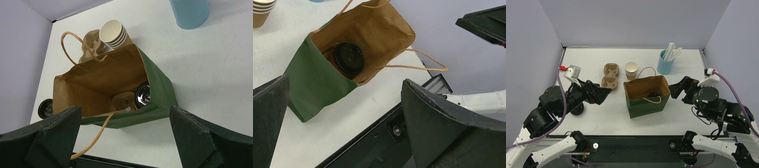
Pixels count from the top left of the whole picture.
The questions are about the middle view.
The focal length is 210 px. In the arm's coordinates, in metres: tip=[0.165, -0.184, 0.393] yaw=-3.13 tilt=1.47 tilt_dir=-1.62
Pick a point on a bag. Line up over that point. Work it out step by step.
Bag: pixel (316, 87)
Where the gripper would land: (259, 149)
Gap right in the image ~ 0.047 m
Gap up in the image ~ 0.082 m
Image right, in the arm's axes = (cos(yaw), sin(yaw)) = (cos(-3.13), sin(-3.13)) = (-1.000, -0.012)
Image up, in the arm's axes = (-sin(yaw), cos(yaw)) = (0.012, -1.000)
Move = gap right * image right + gap up * image up = 0.047 * (-1.000, -0.012) + 0.082 * (0.012, -1.000) = (-0.046, -0.083) m
Target = tip + move = (0.165, -0.184) + (-0.046, -0.083) = (0.119, -0.267) m
Length of the move = sqrt((-0.046)**2 + (-0.083)**2) = 0.095 m
Lined up already (within 0.02 m)? 0.095 >= 0.02, so no
